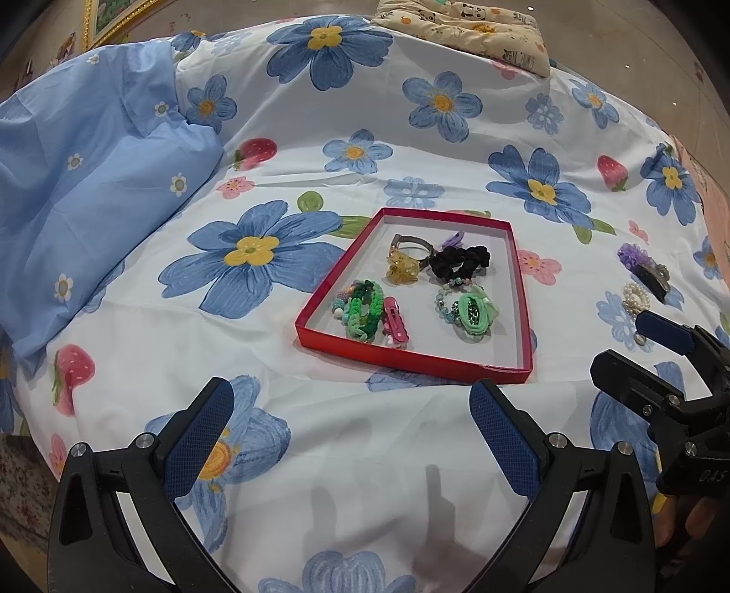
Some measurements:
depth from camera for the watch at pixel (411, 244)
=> 387 millimetres
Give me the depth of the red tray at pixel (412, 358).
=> 215 millimetres
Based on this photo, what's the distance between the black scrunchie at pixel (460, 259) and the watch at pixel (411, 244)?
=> 82 millimetres
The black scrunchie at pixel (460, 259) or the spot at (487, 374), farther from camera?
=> the black scrunchie at pixel (460, 259)
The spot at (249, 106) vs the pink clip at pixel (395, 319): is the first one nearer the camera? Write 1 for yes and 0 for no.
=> 0
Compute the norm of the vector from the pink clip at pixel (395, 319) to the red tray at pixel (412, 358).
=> 60 millimetres
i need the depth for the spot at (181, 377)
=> 219 millimetres
